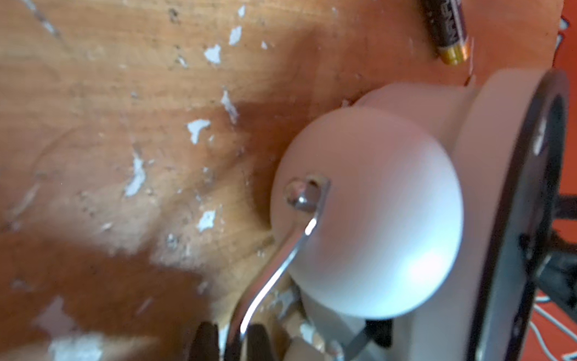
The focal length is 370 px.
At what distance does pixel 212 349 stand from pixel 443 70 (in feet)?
0.599

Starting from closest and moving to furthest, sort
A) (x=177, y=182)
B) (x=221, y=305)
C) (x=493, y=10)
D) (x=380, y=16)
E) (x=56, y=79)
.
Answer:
(x=56, y=79) → (x=177, y=182) → (x=221, y=305) → (x=380, y=16) → (x=493, y=10)

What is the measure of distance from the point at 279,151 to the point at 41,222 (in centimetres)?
6.5

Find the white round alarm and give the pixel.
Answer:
[488,169]

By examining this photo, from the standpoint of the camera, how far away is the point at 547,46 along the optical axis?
46.8 cm

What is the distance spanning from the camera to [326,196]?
90 millimetres

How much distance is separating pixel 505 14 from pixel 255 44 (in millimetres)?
273

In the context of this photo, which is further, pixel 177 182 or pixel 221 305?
pixel 221 305

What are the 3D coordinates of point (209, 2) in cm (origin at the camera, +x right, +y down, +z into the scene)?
(-1.8, -3.8, 7.9)

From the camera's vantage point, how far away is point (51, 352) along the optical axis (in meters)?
0.069

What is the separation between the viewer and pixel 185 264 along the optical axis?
0.091m

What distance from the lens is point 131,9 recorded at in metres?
0.065

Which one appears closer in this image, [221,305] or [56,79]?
[56,79]

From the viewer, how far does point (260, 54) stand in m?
0.095

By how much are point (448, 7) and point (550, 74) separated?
68 millimetres

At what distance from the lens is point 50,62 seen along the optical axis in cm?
5.6

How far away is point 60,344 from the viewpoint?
70 mm

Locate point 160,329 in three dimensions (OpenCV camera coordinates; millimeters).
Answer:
(-31, 33, 89)
